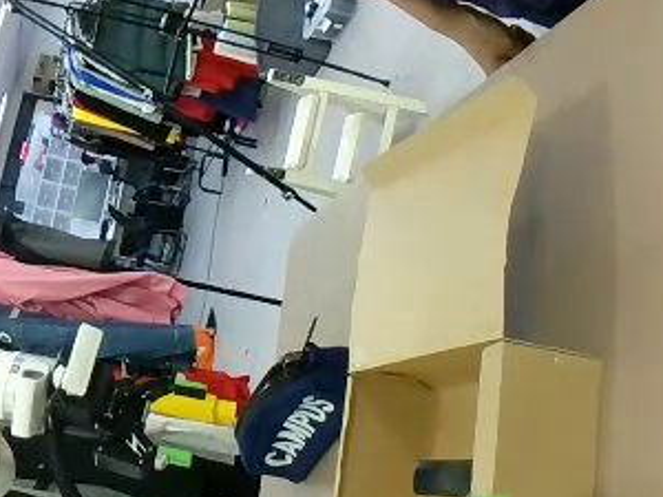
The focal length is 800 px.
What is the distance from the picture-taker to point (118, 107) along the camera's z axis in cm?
427.3

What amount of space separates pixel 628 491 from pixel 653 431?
0.135 ft

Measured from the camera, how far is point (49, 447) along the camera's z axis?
32.34 inches

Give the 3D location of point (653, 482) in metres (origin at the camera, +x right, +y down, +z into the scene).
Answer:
(0.198, 0.138, 0.448)

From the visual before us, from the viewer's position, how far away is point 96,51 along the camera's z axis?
13.139 ft

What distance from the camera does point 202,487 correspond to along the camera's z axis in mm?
2109

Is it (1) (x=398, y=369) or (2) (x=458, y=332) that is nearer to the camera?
(2) (x=458, y=332)

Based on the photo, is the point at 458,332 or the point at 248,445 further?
the point at 248,445

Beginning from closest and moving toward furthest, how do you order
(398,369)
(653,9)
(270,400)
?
(653,9) < (398,369) < (270,400)

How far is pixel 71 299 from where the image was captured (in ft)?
7.084

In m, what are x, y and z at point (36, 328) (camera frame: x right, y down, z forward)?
(-0.768, 0.205, 1.989)

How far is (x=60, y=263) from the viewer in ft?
7.298

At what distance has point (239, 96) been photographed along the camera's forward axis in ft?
15.910

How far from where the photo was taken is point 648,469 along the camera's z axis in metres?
0.454

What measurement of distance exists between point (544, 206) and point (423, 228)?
0.326 feet

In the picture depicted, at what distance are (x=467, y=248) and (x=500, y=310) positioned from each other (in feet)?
0.235

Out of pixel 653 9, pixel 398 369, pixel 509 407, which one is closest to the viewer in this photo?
pixel 509 407

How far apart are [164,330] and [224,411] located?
277 millimetres

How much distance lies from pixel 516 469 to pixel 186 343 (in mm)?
1736

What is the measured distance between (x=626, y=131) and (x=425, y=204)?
0.587ft

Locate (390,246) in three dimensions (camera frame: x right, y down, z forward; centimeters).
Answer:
(5.1, -0.2, 68.7)

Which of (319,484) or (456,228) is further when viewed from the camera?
(319,484)

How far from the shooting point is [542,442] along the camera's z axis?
485 mm
